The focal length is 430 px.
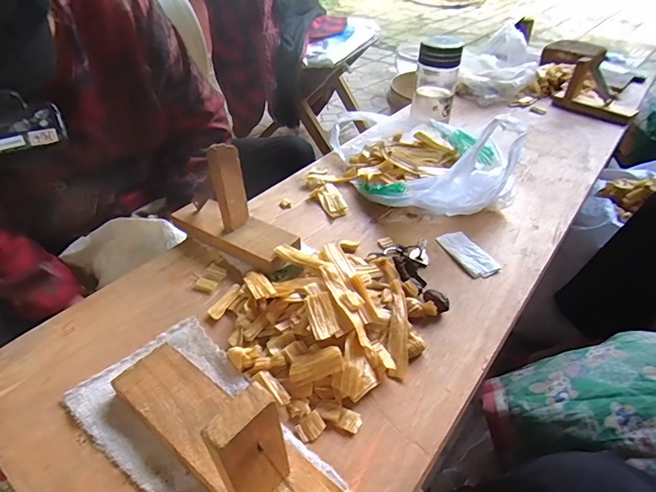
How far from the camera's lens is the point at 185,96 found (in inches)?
28.46

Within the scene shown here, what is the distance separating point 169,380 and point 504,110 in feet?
2.85

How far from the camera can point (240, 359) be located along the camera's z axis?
0.41m

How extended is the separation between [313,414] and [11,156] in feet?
1.28

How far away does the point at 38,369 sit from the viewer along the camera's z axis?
419mm

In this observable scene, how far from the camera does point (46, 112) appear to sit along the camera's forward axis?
0.45m

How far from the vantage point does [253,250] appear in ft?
1.67

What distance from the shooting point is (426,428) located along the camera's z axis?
374mm

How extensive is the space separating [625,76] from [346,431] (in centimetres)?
120.0

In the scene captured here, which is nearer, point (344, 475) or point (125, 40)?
point (344, 475)

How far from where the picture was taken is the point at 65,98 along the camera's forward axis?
567 mm

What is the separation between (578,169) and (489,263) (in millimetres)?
346

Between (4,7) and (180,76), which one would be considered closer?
(4,7)

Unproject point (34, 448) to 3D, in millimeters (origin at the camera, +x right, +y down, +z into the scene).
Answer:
(-241, 166, 356)

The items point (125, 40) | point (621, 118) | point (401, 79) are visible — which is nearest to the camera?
point (125, 40)

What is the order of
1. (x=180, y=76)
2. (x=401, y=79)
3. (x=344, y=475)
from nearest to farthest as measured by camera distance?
(x=344, y=475) < (x=180, y=76) < (x=401, y=79)

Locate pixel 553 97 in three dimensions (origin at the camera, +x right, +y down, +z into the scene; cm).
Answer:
(51.8, -34.2, 99.2)

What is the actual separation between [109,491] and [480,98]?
0.95m

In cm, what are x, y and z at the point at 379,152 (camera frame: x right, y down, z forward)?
(8.4, -15.1, 70.3)

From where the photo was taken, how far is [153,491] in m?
0.33

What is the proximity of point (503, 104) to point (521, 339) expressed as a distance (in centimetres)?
53.8

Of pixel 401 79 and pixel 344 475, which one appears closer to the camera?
pixel 344 475

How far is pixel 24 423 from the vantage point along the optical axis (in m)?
0.37
